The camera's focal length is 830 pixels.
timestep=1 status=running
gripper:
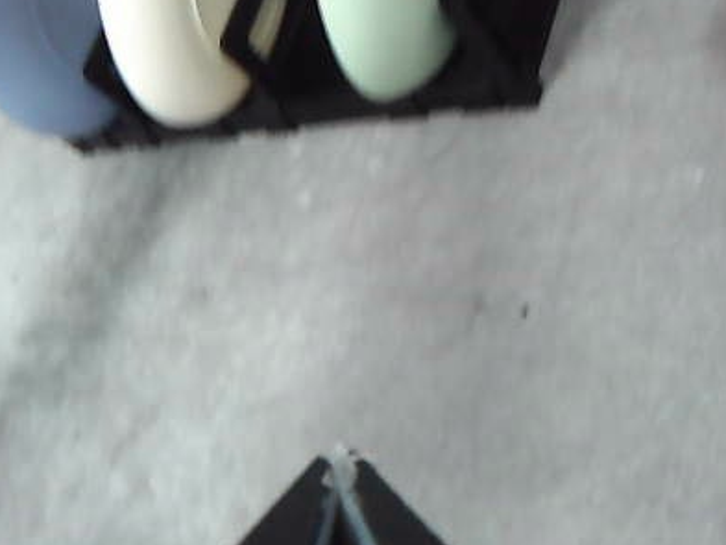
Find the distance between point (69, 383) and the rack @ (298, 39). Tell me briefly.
roughly 269 millimetres
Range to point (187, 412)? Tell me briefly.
Approximately 468 millimetres.
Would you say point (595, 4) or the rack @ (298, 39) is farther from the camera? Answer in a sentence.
My answer is the rack @ (298, 39).
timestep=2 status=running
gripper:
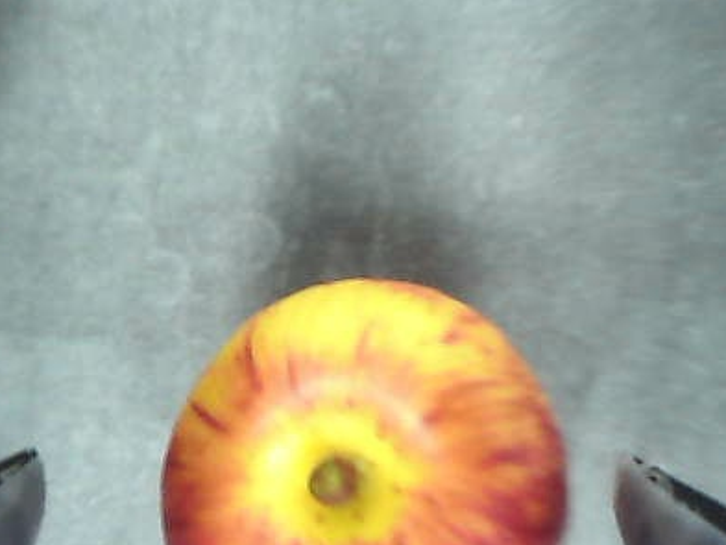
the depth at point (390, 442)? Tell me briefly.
Close to 129 millimetres.
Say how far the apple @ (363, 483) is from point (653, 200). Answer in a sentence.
They're about 107 millimetres apart.
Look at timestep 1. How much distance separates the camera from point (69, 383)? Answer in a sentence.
The camera is 547 millimetres from point (69, 383).
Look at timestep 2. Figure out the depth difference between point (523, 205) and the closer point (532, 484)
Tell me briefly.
Around 67 millimetres, I think.
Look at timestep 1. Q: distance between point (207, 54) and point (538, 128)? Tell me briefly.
Roughly 187 millimetres in a straight line.
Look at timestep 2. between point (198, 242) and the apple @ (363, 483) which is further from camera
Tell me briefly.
Farther: point (198, 242)
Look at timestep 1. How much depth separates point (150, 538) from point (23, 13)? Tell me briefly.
88 millimetres more distance.
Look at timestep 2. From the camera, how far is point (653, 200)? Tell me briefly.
Roughly 197 millimetres.
